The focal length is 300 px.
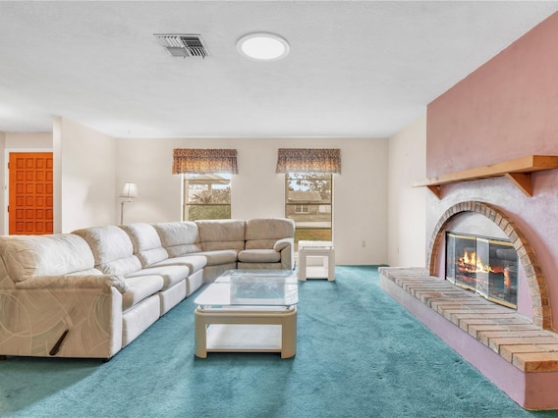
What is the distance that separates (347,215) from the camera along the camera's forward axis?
18.6 feet

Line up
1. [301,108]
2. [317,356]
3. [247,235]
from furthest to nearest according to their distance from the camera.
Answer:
1. [247,235]
2. [301,108]
3. [317,356]

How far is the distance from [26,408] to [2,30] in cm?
258

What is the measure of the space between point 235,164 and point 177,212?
145 centimetres

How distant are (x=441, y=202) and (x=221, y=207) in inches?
155

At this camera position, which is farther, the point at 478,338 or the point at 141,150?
the point at 141,150

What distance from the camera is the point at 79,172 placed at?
16.0 feet

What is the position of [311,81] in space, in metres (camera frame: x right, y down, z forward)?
(0.34, -1.31, 3.12)

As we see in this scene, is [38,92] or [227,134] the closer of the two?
[38,92]

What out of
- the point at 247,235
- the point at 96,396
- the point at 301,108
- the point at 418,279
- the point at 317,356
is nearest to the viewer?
the point at 96,396

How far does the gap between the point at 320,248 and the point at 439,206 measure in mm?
1749

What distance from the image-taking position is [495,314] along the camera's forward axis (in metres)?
2.20

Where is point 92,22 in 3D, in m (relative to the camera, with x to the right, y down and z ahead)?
(-1.31, -1.32, 2.18)

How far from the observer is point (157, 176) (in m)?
5.89

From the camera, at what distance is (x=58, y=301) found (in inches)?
85.6

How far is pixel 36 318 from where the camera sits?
7.14 feet

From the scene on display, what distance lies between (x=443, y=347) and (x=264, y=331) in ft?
4.61

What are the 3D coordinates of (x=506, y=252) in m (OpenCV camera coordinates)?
(1.84, 0.35, 2.38)

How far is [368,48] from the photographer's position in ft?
7.97

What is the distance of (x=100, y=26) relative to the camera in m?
2.23

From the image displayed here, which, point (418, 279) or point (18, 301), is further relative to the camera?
point (418, 279)

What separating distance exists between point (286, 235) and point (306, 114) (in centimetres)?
194

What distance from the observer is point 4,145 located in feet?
18.1
